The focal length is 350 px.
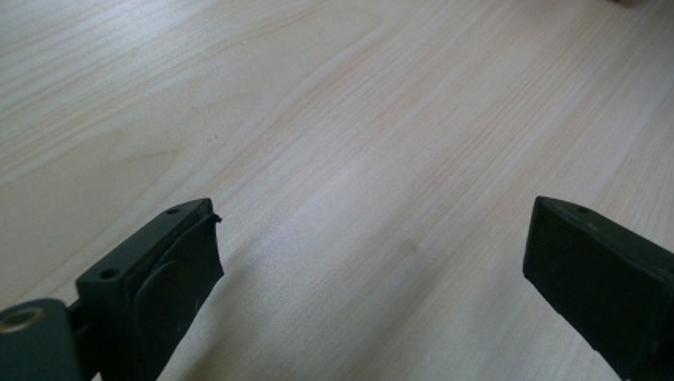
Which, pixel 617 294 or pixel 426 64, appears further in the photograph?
pixel 426 64

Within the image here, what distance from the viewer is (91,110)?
0.438ft

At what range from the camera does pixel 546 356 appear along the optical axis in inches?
4.53

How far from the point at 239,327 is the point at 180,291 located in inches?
1.62

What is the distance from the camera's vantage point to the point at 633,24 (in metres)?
0.188

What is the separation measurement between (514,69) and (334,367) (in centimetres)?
15.4

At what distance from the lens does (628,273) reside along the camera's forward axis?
0.211 feet

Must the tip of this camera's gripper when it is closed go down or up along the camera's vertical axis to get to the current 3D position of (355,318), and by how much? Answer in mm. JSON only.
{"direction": "down", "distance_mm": 35}

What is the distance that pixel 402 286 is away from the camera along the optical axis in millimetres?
119

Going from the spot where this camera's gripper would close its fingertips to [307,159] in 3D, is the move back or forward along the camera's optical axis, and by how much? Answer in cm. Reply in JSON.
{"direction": "forward", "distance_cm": 2.1}

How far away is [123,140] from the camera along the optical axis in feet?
0.426

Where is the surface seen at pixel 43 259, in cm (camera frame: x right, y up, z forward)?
(-9.5, -2.2, 11.1)

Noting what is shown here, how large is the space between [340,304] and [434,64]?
11.6 centimetres

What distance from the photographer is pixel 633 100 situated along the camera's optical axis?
166 mm

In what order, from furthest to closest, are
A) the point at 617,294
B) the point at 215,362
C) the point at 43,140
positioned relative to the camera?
the point at 43,140 > the point at 215,362 > the point at 617,294

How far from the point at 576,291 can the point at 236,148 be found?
116 mm

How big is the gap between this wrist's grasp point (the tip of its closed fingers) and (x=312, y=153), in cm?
3.7

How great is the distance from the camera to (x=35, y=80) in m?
0.136

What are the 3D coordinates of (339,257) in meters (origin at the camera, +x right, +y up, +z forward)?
(0.001, -0.024, 0.121)

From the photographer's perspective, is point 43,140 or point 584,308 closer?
point 584,308

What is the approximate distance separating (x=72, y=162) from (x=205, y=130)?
4.8 cm

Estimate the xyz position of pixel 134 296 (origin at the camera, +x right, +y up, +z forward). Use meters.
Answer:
(-0.036, -0.018, 0.060)

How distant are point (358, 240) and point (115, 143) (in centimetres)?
9.8

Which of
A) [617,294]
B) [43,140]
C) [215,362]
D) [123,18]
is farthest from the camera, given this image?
[123,18]

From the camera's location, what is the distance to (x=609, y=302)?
6.9cm

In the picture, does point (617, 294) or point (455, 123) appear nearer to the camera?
point (617, 294)

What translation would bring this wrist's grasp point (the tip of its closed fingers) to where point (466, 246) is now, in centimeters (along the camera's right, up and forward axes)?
(3.8, -1.3, 1.4)
